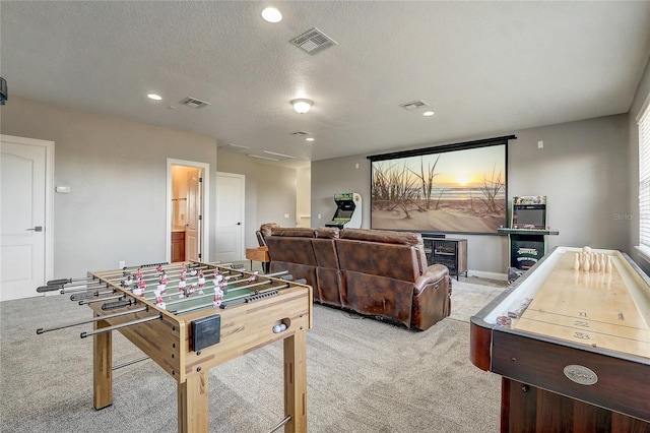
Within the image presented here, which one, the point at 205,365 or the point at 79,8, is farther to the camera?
the point at 79,8

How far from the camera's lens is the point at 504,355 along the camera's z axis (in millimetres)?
887

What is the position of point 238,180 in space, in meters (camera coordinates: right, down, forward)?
(-2.17, -0.90, 7.57)

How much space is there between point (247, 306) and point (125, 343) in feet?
6.85

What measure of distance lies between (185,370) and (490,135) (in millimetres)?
5895

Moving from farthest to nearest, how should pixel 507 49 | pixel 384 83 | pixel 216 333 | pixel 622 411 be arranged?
pixel 384 83 > pixel 507 49 > pixel 216 333 > pixel 622 411

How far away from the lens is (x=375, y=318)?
323cm

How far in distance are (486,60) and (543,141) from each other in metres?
2.88

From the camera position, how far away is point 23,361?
2303mm

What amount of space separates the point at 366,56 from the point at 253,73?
1.18m

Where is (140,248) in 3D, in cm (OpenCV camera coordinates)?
(-302, 52, 496)

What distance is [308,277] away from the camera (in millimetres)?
3637

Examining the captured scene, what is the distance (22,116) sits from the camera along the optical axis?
391 centimetres

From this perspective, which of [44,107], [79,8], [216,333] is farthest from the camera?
[44,107]

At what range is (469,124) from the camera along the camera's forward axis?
4805mm

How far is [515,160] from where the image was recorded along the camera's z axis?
516 centimetres

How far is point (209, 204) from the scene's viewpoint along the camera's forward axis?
5812 mm

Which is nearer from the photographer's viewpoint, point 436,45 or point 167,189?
point 436,45

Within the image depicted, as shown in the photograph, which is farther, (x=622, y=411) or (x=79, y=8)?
(x=79, y=8)

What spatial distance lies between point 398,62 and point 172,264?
268cm

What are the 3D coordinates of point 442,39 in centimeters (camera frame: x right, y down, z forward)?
(97, -147, 251)

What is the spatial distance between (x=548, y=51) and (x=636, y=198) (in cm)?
237

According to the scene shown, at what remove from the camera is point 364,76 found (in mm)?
3195
